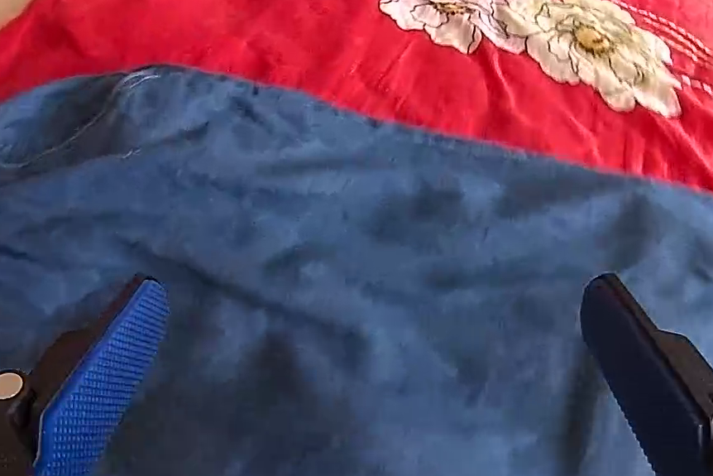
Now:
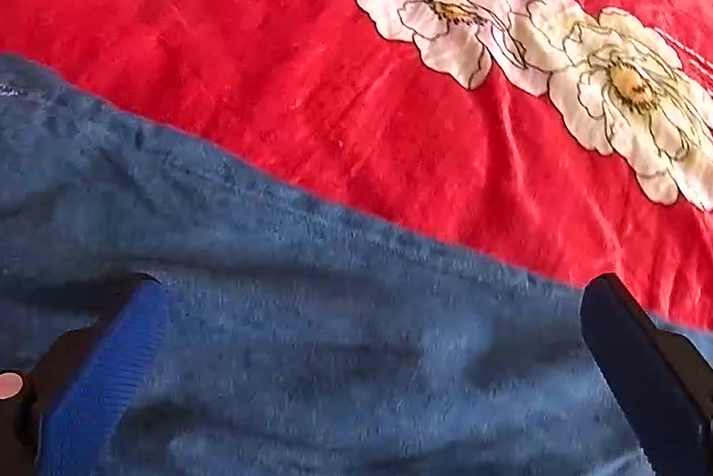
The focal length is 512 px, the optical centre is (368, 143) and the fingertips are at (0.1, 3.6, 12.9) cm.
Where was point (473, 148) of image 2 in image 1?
[476, 87]
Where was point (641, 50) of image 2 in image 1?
[599, 16]
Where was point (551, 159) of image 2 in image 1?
[533, 90]
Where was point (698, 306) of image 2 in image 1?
[667, 175]
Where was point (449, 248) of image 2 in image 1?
[469, 141]
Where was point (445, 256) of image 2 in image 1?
[466, 145]
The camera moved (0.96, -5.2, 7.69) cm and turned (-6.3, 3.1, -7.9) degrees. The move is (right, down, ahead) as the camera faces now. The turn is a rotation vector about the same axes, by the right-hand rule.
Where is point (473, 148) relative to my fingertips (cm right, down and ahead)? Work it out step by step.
Same point in image 1: (476, 87)
Lens distortion: small
With the camera's turn undone = (476, 87) rotated by (6.3, -3.1, 7.9) degrees = (460, 44)
Shift in y = 44 - 148 = -104 px
Pixels from centre = 44 - 143 = -99 px
Depth = (focal length * move down - pixels from centre * move ahead) / shift = (512 * (-5.2) - (-99) * 7.69) / (-104) = (-2662.4 - (-761.31)) / (-104) = -1901.09 / (-104) = 18.3 cm
Right of the camera = (x - centre x) * depth / focal length = (473 - 368) * 18.3 / 512 = 3.8 cm
Down from the camera = (y - centre y) * depth / focal length = (148 - 143) * 18.3 / 512 = 0.2 cm
From the fingertips = (right, down, depth) - fingertips = (3.8, 0.2, 18.3) - (0.1, 3.6, 12.9) = (3.7, -3.4, 5.4) cm
Between the fingers? no
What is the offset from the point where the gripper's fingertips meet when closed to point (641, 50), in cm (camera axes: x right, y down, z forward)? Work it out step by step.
Same point in image 1: (599, 16)
Lens distortion: significant, but it mostly cancels in the depth
With the camera's turn undone = (599, 16) rotated by (6.3, -3.1, 7.9) degrees = (592, -10)
Shift in y = -10 - 50 = -60 px
Pixels from centre = -10 - 143 = -153 px
Depth = (focal length * move down - pixels from centre * move ahead) / shift = (512 * (-5.2) - (-153) * 7.69) / (-60) = (-2662.4 - (-1176.57)) / (-60) = -1485.83 / (-60) = 24.8 cm
Right of the camera ~ 14.9 cm
Down from the camera ~ -5.0 cm
From the fingertips = (right, down, depth) - fingertips = (14.9, -5.0, 24.8) - (0.1, 3.6, 12.9) = (14.8, -8.6, 11.9) cm
Between the fingers? no
